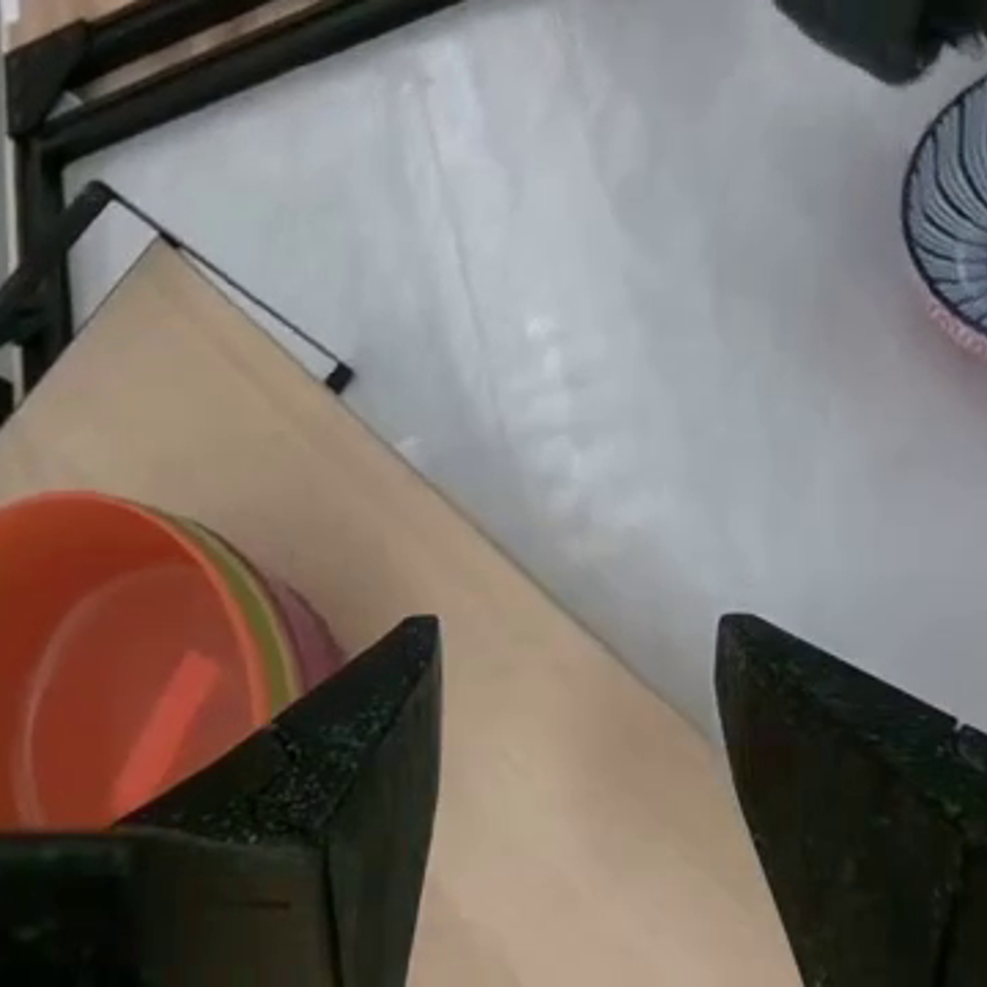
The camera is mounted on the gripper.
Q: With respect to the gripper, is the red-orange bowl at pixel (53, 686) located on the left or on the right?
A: Left
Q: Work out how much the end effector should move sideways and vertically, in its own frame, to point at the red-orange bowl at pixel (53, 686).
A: Left: 14 cm; down: 8 cm
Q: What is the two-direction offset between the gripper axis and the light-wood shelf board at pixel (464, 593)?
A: Left: 2 cm; down: 5 cm
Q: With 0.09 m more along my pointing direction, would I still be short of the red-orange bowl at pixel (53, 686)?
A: Yes
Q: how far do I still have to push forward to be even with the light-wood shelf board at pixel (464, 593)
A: Around 13 cm
